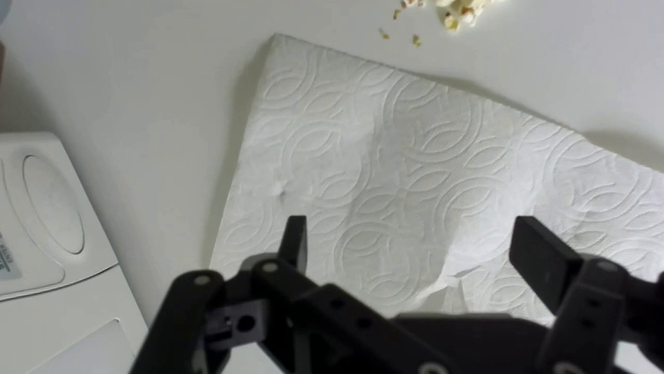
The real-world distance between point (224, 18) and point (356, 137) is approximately 115 mm.
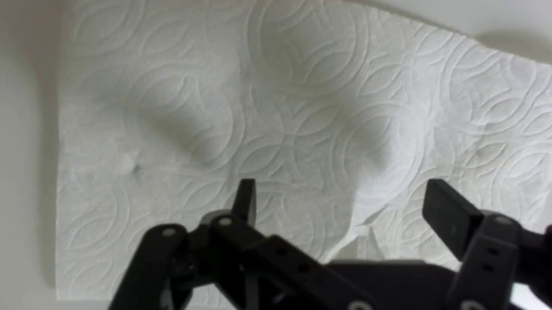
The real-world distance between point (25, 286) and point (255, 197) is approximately 138 mm.
